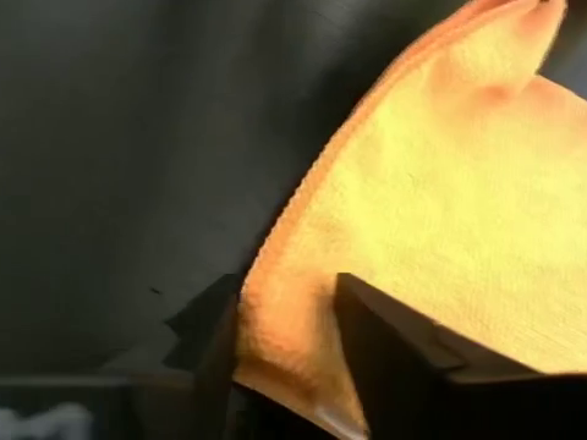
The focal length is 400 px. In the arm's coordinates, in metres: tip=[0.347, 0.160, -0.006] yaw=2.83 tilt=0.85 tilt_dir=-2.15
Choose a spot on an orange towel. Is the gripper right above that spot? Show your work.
Orange towel: at (464, 202)
Spot straight below the gripper: (285, 290)
Offset right in the image: about 0.064 m
Offset up in the image: about 0.034 m
Image right, in the arm's axes = (cos(yaw), sin(yaw)) = (cos(2.83), sin(2.83)) = (-0.952, 0.307)
Image up, in the arm's axes = (-sin(yaw), cos(yaw)) = (-0.307, -0.952)
Move = offset right * image right + offset up * image up = 0.064 * (-0.952, 0.307) + 0.034 * (-0.307, -0.952) = (-0.071, -0.013) m
Goal = tip + move = (0.347, 0.160) + (-0.071, -0.013) = (0.276, 0.147) m
Distance to move = sqrt((-0.071)^2 + (-0.013)^2) = 0.072 m
Lined up (within 0.02 m)? 0.072 >= 0.02, so no
